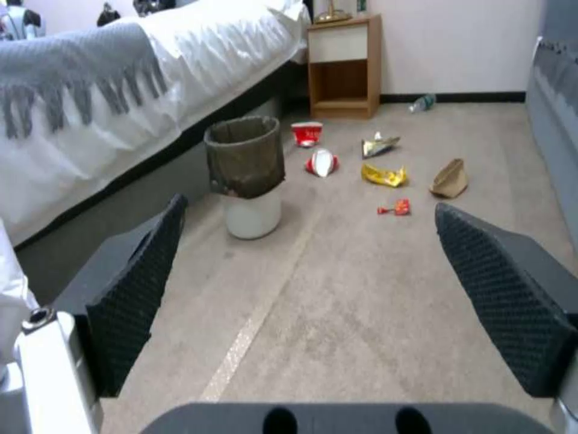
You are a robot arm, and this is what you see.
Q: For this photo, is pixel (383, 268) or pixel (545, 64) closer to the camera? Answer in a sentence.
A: Of the two, pixel (383, 268) and pixel (545, 64), the one nearest the camera is pixel (383, 268).
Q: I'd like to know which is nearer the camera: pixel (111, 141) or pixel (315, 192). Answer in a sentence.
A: In this photo, of pixel (111, 141) and pixel (315, 192), the one closer to the camera is pixel (111, 141).
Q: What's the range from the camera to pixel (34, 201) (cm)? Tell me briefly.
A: In camera coordinates, pixel (34, 201) has a depth of 69.4 cm.
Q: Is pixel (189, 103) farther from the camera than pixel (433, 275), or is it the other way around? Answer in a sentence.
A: Between pixel (189, 103) and pixel (433, 275), the greater distance from the camera belongs to pixel (189, 103).
